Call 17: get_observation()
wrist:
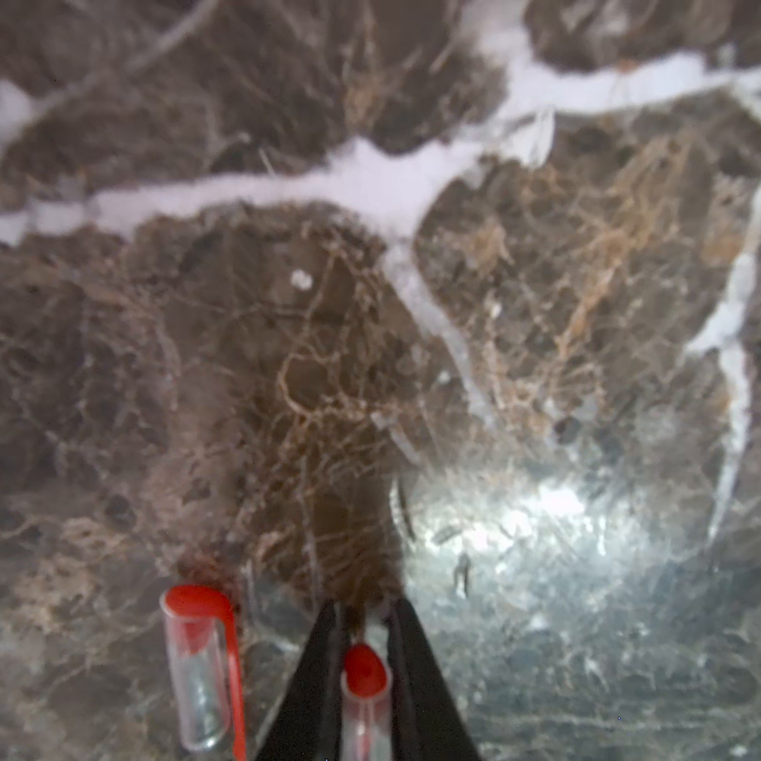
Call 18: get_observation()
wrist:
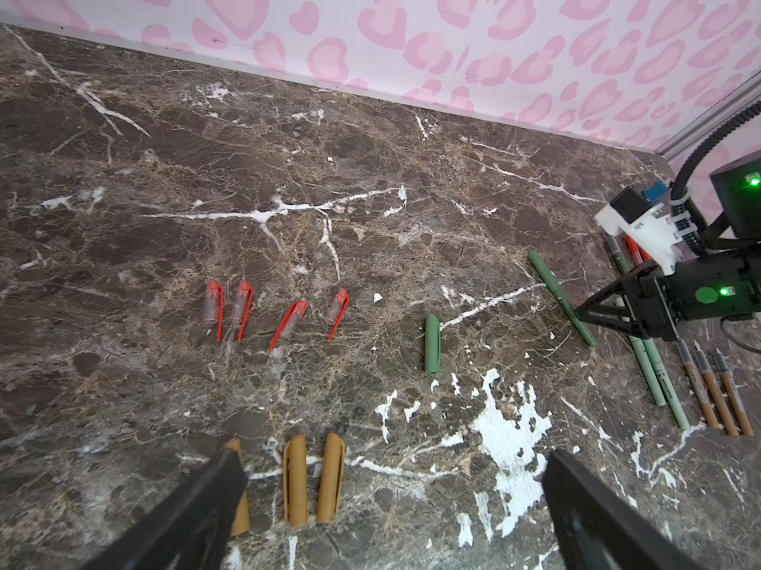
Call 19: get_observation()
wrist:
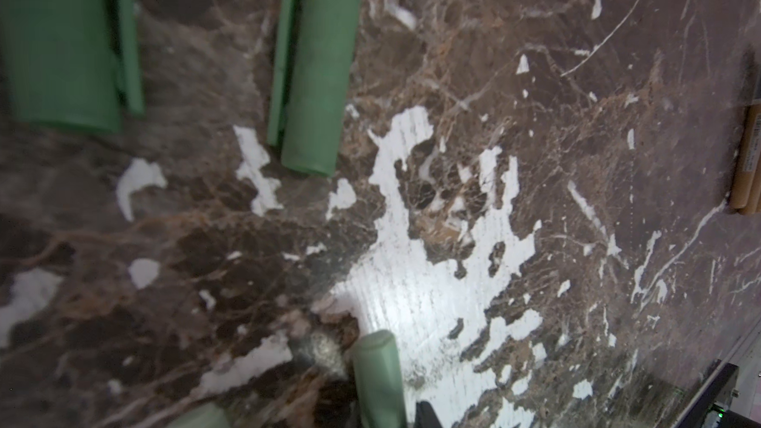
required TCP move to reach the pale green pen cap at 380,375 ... left 0.1 cm, up 1.8 cm, forward 0.1 cm
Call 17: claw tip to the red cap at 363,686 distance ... 1.1 cm
